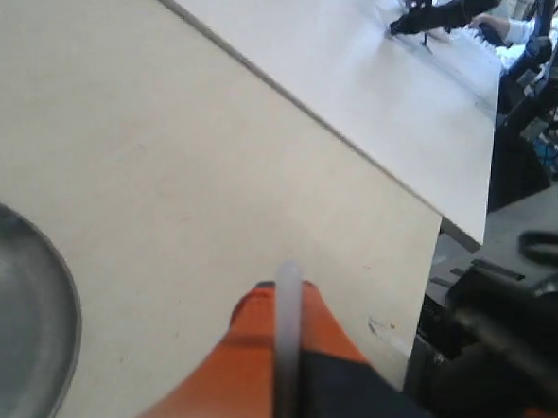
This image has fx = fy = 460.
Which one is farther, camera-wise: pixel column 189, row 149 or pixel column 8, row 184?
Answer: Pixel column 189, row 149
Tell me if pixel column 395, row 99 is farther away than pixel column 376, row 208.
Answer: Yes
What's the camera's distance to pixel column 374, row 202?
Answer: 27.7 inches
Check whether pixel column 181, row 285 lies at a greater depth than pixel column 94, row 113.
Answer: No
